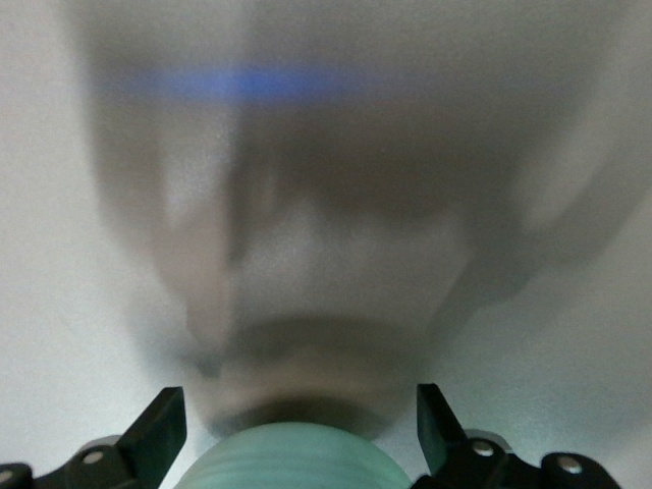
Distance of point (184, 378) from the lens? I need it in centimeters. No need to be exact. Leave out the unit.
18

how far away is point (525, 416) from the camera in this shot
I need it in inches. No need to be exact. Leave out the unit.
7

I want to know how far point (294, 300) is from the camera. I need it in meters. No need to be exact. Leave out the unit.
0.14

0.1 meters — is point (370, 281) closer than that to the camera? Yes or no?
no

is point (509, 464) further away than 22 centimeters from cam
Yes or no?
no

